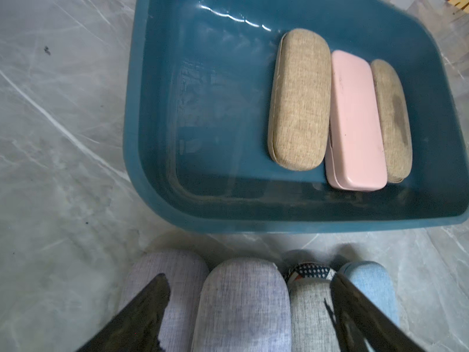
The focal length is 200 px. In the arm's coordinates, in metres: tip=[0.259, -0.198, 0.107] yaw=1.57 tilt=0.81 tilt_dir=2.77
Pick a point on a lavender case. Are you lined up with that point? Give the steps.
Lavender case: at (243, 304)
Spot straight below the gripper: (230, 273)
Gap right in the picture ≈ 0.007 m
Gap up in the picture ≈ -0.016 m
Picture right, in the arm's axes = (cos(yaw), sin(yaw)) = (cos(1.57), sin(1.57)) = (0.001, 1.000)
Picture up, in the arm's axes = (-sin(yaw), cos(yaw)) = (-1.000, 0.001)
Move = gap right × picture right + gap up × picture up = 0.007 × (0.001, 1.000) + (-0.016) × (-1.000, 0.001) = (0.016, 0.007) m
Target = tip + move = (0.259, -0.198) + (0.016, 0.007) = (0.275, -0.191) m
Length of the move = √(0.016² + 0.007²) = 0.017 m
Lined up (within 0.02 m)? 0.017 < 0.02, so yes
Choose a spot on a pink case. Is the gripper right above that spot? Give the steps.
Pink case: at (353, 122)
Spot straight below the gripper: (230, 273)
Gap right in the picture ≈ 0.152 m
Gap up in the picture ≈ 0.139 m
Picture right, in the arm's axes = (cos(yaw), sin(yaw)) = (cos(1.57), sin(1.57)) = (0.001, 1.000)
Picture up, in the arm's axes = (-sin(yaw), cos(yaw)) = (-1.000, 0.001)
Move = gap right × picture right + gap up × picture up = 0.152 × (0.001, 1.000) + 0.139 × (-1.000, 0.001) = (-0.139, 0.152) m
Target = tip + move = (0.259, -0.198) + (-0.139, 0.152) = (0.120, -0.046) m
Length of the move = √((-0.139)² + 0.152²) = 0.206 m
Lined up (within 0.02 m)? 0.206 ≥ 0.02, so no
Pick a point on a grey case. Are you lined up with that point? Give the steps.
Grey case: at (308, 314)
Spot straight below the gripper: (230, 273)
Gap right in the picture ≈ 0.057 m
Gap up in the picture ≈ -0.028 m
Picture right, in the arm's axes = (cos(yaw), sin(yaw)) = (cos(1.57), sin(1.57)) = (0.001, 1.000)
Picture up, in the arm's axes = (-sin(yaw), cos(yaw)) = (-1.000, 0.001)
Move = gap right × picture right + gap up × picture up = 0.057 × (0.001, 1.000) + (-0.028) × (-1.000, 0.001) = (0.028, 0.057) m
Target = tip + move = (0.259, -0.198) + (0.028, 0.057) = (0.287, -0.141) m
Length of the move = √(0.028² + 0.057²) = 0.064 m
Lined up (within 0.02 m)? 0.064 ≥ 0.02, so no
